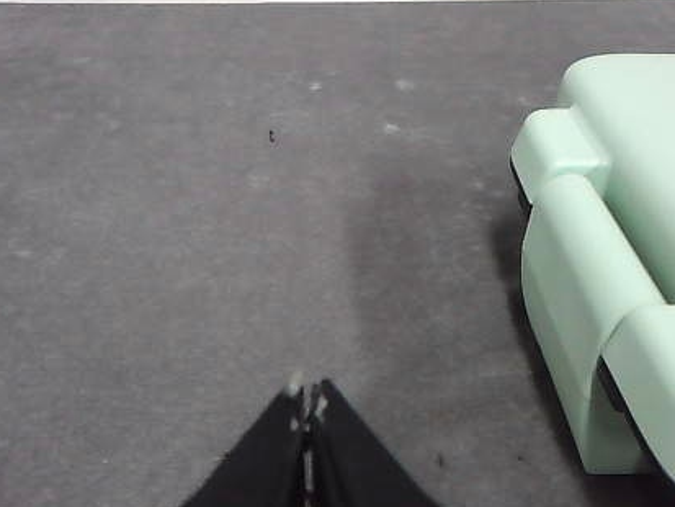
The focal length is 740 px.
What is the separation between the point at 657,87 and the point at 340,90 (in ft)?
0.83

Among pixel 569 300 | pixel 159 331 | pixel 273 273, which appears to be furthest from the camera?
pixel 273 273

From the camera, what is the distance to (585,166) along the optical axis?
0.886ft

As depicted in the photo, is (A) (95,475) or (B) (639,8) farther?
(B) (639,8)

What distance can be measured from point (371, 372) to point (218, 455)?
0.07 meters

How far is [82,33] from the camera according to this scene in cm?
61.1

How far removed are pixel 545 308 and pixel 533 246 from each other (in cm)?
2.5

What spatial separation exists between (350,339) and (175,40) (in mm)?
381

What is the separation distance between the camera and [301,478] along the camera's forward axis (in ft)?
0.36

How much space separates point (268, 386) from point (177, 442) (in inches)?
1.61

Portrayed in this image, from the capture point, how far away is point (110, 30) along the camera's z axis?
615mm

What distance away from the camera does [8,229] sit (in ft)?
1.21

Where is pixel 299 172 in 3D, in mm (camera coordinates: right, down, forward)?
(-21, -46, 421)

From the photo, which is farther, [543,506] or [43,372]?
[43,372]

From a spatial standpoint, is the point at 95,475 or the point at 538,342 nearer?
the point at 95,475

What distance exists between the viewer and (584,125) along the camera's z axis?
0.29 metres

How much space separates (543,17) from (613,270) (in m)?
0.48

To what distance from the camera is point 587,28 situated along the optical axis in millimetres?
621

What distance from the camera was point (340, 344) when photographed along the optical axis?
306mm

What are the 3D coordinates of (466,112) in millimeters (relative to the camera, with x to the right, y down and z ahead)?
(85, -93, 490)

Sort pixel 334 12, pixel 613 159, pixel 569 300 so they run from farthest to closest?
pixel 334 12, pixel 613 159, pixel 569 300

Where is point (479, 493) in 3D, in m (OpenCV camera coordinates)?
(0.047, 0.079, 0.250)

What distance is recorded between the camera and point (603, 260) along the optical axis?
230 millimetres
